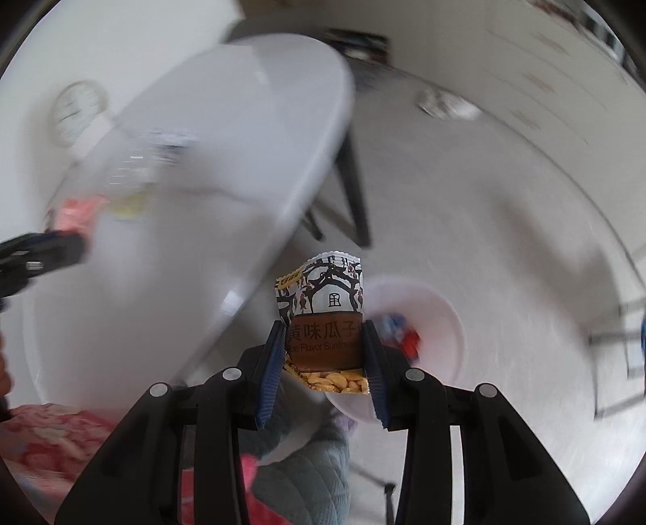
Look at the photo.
**Question:** Does the bin @ column 440, row 323 sit beyond the 900mm mark from the camera? True or false?
**Answer:** false

**Question:** Please give distance of the sunflower seed packet @ column 323, row 319 from the bin @ column 440, row 323.
**Answer:** approximately 388mm

**Question:** Tell me if the sunflower seed packet @ column 323, row 319 is nearer to the camera than 70mm. True or false?
**Answer:** false

**Question:** Of the two, the surface at column 474, row 366 and the surface at column 350, row 222, which one is farther back?
**Answer:** the surface at column 350, row 222

**Question:** Looking at this photo, what's the depth of the surface at column 395, row 213?
**Answer:** approximately 1029mm

**Question:** If I'm looking through this camera, how far away is the surface at column 486, row 204?
**Answer:** approximately 961mm

**Question:** From this vantage point, how far off is the surface at column 386, row 433?
**Answer:** approximately 724mm

**Question:** How far away does the surface at column 468, row 312 sit from the point where this was shot?
**Answer:** approximately 822mm

